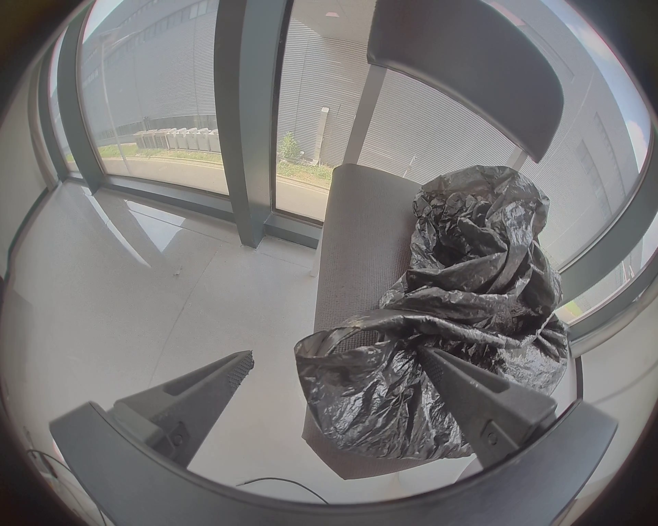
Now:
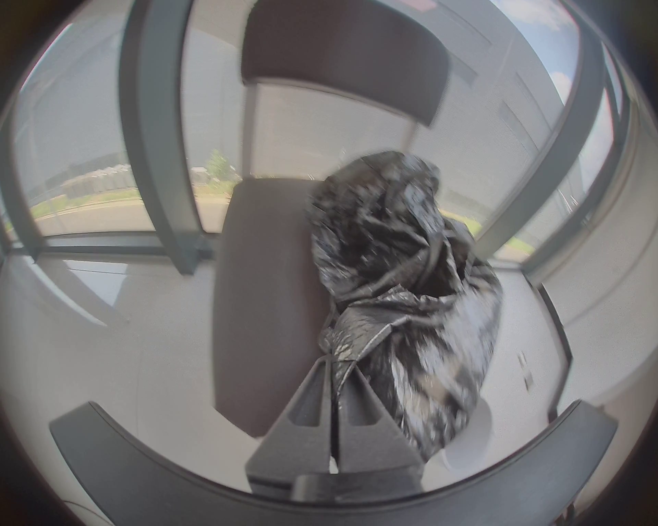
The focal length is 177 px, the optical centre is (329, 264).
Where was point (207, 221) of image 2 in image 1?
[278, 199]
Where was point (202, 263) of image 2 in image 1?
[265, 238]
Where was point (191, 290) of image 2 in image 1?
[249, 262]
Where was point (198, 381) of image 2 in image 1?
[231, 353]
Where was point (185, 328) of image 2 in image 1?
[234, 297]
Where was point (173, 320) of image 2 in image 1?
[224, 286]
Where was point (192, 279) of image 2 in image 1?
[253, 252]
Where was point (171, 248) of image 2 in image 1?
[241, 216]
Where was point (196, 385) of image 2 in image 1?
[227, 355]
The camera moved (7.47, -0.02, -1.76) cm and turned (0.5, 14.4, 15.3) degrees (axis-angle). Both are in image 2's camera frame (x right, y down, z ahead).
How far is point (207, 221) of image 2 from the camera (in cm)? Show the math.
In image 1: (278, 199)
Lens distortion: too large to triangulate
Depth ~ 58.4 cm
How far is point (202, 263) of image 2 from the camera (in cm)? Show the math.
In image 1: (265, 238)
Lens distortion: too large to triangulate
Depth ~ 59.6 cm
